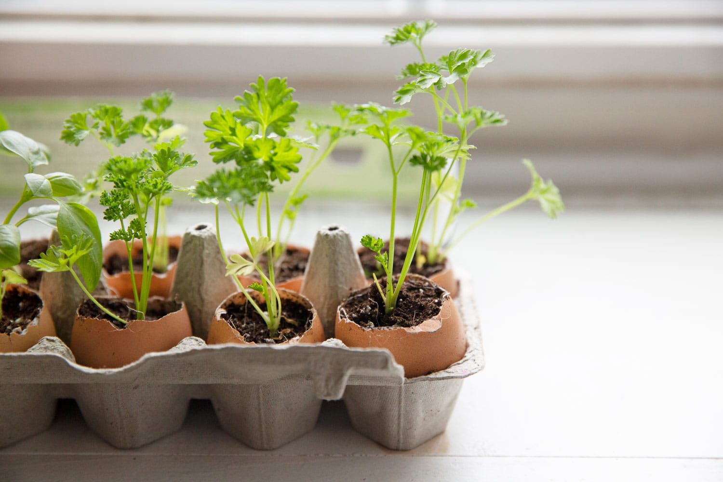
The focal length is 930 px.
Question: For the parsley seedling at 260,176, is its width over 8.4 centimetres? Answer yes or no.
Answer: No.

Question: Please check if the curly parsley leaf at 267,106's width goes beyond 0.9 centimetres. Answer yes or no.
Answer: Yes.

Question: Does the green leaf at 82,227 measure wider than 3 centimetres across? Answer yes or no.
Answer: No.

